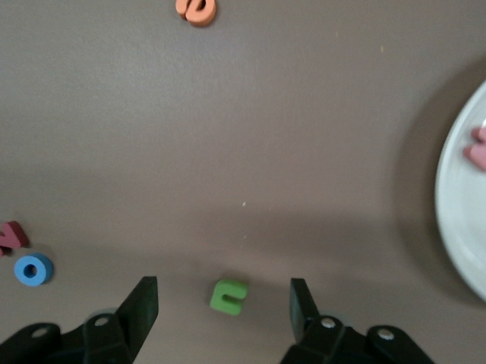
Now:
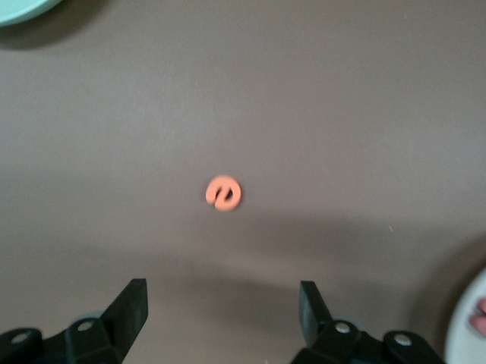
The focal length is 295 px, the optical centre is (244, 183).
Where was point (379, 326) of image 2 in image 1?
[365, 158]
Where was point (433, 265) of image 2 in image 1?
[426, 89]
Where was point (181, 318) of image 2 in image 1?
[151, 151]
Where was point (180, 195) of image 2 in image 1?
[149, 12]
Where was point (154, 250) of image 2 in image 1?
[122, 76]
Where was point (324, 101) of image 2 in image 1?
out of view
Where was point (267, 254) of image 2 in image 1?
[245, 78]
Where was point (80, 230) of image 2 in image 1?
[40, 55]
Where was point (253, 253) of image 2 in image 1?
[229, 77]
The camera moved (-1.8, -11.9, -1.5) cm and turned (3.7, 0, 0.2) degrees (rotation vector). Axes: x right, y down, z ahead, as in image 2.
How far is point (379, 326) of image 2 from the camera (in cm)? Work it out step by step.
In image 1: (365, 158)
Lens distortion: small
Without the rotation = (365, 158) rotated by (-3.7, 0, -0.2) degrees = (365, 177)
Disparity in y = 177 − 326 = -149 px
Pixels from centre = 177 − 183 = -6 px
Depth = (focal length × move down − pixels from centre × move ahead) / disparity = (295 × (-11.9) − (-6) × (-1.5)) / (-149) = (-3510.5 − 9) / (-149) = -3519.5 / (-149) = 23.6 cm
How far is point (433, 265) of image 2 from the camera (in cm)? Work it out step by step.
In image 1: (426, 89)
Lens distortion: small
Without the rotation = (426, 89) rotated by (-3.7, 0, -0.2) degrees = (422, 109)
Disparity in y = 109 − 265 = -156 px
Pixels from centre = 109 − 183 = -74 px
Depth = (focal length × move down − pixels from centre × move ahead) / disparity = (295 × (-11.9) − (-74) × (-1.5)) / (-156) = (-3510.5 − 111) / (-156) = -3621.5 / (-156) = 23.2 cm
